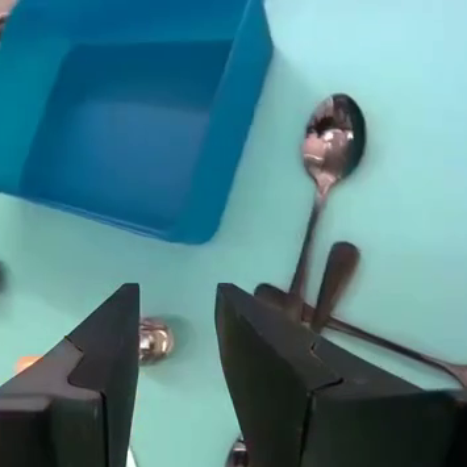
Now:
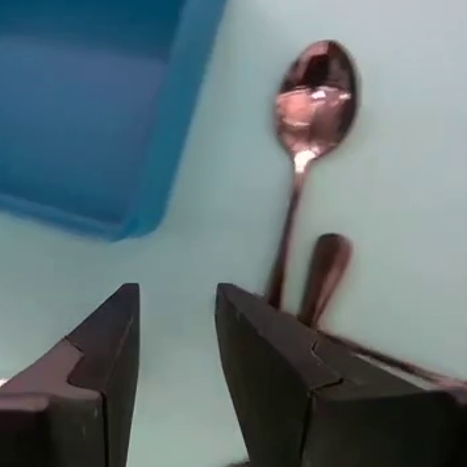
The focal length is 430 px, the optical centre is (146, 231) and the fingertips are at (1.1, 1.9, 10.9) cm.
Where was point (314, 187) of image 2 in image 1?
[331, 207]
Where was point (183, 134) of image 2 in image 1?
[230, 166]
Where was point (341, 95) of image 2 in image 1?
[347, 135]
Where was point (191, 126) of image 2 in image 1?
[237, 160]
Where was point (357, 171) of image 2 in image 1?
[365, 194]
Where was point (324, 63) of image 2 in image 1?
[334, 111]
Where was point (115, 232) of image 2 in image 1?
[166, 238]
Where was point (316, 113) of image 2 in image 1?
[327, 150]
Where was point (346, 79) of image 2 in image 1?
[350, 122]
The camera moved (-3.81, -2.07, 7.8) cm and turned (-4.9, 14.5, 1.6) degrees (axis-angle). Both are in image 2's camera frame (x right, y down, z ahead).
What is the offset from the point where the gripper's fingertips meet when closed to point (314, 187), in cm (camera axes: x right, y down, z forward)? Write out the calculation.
Match in image 1: (331, 207)
Lens distortion: small
Without the rotation = (331, 207) rotated by (4.9, -14.5, -1.6) degrees = (212, 169)
Parallax in x = 212 − 314 = -102 px
Pixels from centre = 212 − 146 = 66 px
Depth = (focal length × move right − pixels from centre × move ahead) / parallax = (430 × (-3.81) − 66 × 7.8) / (-102) = (-1638.3 − 514.8) / (-102) = -2153.1 / (-102) = 21.1 cm
Right of the camera = (x − centre x) × depth / focal length = (314 − 146) × 21.1 / 430 = 8.2 cm
Down from the camera = (y − centre y) × depth / focal length = (187 − 231) × 21.1 / 430 = -2.2 cm
From the fingertips = (right, down, depth) − fingertips = (8.2, -2.2, 21.1) − (1.1, 1.9, 10.9) = (7.1, -4.1, 10.2) cm
Is that point where the fingertips would close? no
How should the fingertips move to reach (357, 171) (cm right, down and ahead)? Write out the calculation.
Match in image 1: (365, 194)
Lens distortion: small
Without the rotation = (365, 194) rotated by (4.9, -14.5, -1.6) degrees = (241, 157)
Parallax in x = 241 − 357 = -116 px
Pixels from centre = 241 − 146 = 95 px
Depth = (focal length × move right − pixels from centre × move ahead) / parallax = (430 × (-3.81) − 95 × 7.8) / (-116) = (-1638.3 − 741) / (-116) = -2379.3 / (-116) = 20.5 cm
Right of the camera = (x − centre x) × depth / focal length = (357 − 146) × 20.5 / 430 = 10.1 cm
Down from the camera = (y − centre y) × depth / focal length = (171 − 231) × 20.5 / 430 = -2.9 cm
From the fingertips = (right, down, depth) − fingertips = (10.1, -2.9, 20.5) − (1.1, 1.9, 10.9) = (9.0, -4.8, 9.6) cm
Is that point where the fingertips would close? no
